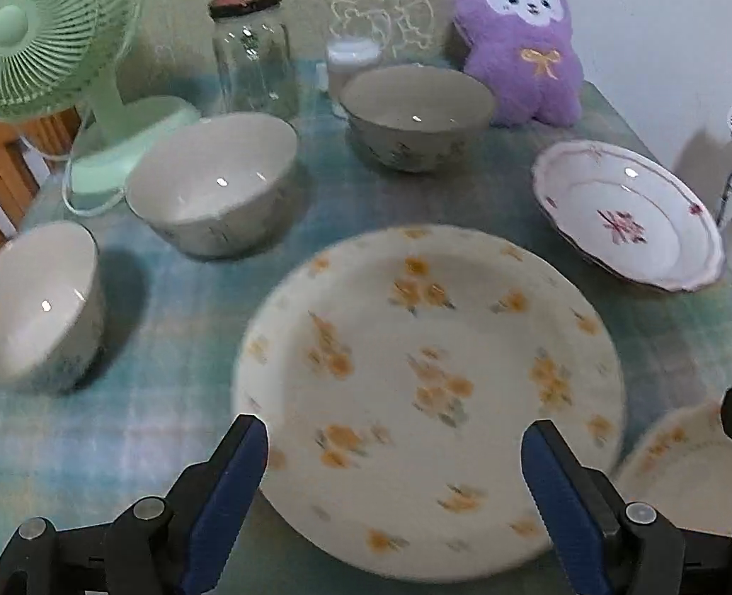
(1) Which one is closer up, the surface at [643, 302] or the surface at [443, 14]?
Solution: The surface at [643, 302].
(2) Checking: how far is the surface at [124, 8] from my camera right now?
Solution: Approximately 24.5 centimeters.
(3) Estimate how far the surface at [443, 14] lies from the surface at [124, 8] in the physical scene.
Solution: Approximately 36.9 centimeters.
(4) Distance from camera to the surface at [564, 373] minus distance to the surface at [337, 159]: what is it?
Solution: Approximately -16.3 centimeters.
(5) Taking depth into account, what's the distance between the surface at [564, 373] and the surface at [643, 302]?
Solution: Approximately 11.8 centimeters.
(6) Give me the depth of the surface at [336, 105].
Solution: Approximately 42.1 centimeters.
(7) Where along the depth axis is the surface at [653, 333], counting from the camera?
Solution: Approximately 25.7 centimeters.
